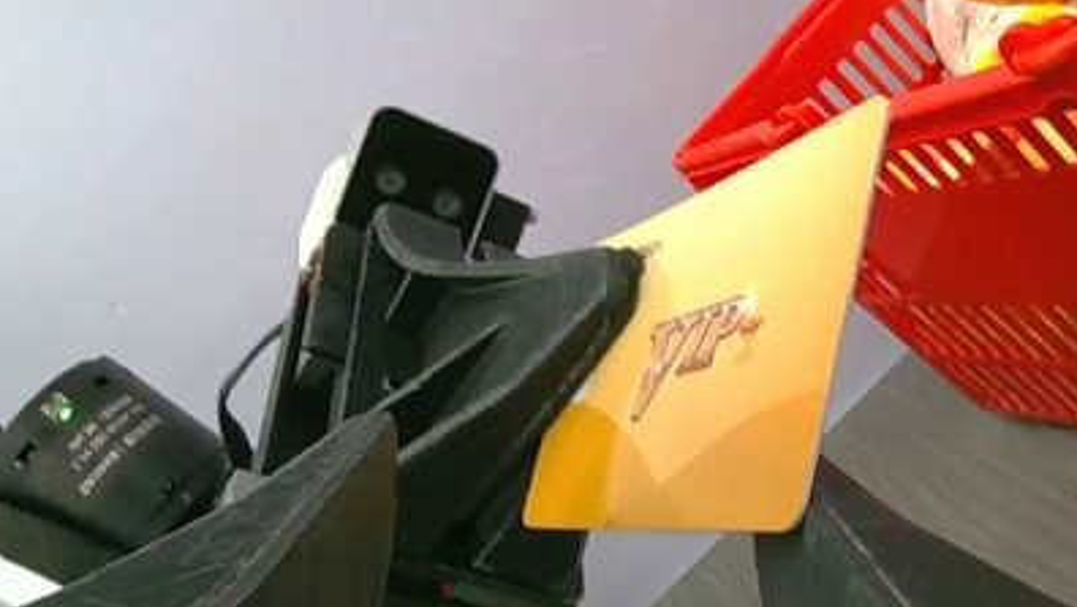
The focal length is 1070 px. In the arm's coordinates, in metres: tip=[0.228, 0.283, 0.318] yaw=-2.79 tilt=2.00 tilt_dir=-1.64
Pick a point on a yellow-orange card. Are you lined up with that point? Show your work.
Yellow-orange card: pixel (689, 431)
Where the gripper would land, going straight down: (614, 499)
Offset right in the image ≈ 0.016 m
Offset up in the image ≈ -0.006 m (measured parallel to the ground, though from here the point appears above the landing spot)
Image right, in the arm's axes = (cos(yaw), sin(yaw)) = (cos(-2.79), sin(-2.79)) = (-0.939, -0.344)
Image up, in the arm's axes = (-sin(yaw), cos(yaw)) = (0.344, -0.939)
Move = offset right × image right + offset up × image up = 0.016 × (-0.939, -0.344) + (-0.006) × (0.344, -0.939) = (-0.017, 0.000) m
Target = tip + move = (0.228, 0.283) + (-0.017, 0.000) = (0.211, 0.283) m
Distance to move = √((-0.017)² + 0.000²) = 0.017 m
Lined up (within 0.02 m)? 0.017 < 0.02, so yes
